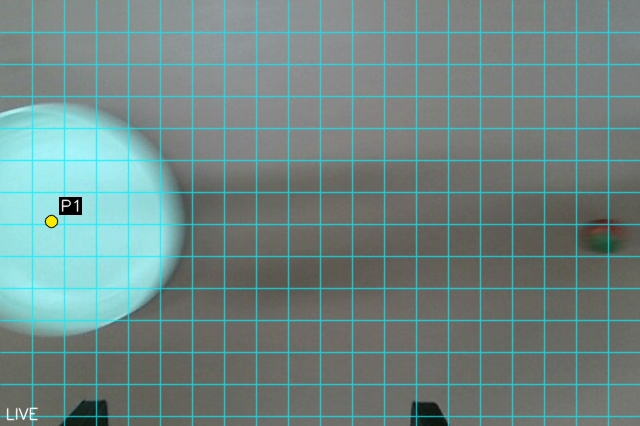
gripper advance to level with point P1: 29 cm.
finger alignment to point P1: Left 21 cm; up 4 cm.
